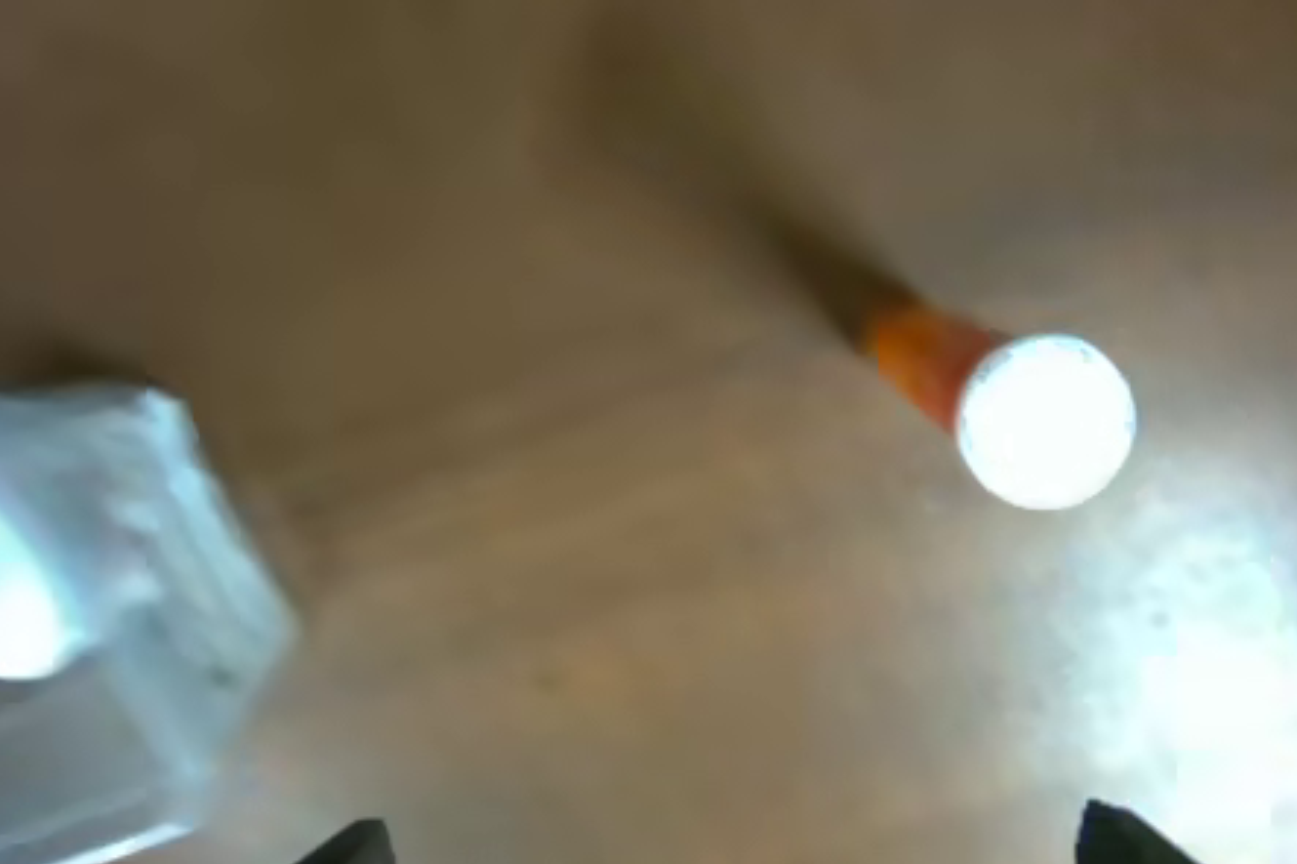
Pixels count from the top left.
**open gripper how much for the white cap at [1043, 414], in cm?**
3.4 centimeters

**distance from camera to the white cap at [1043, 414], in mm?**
191 millimeters

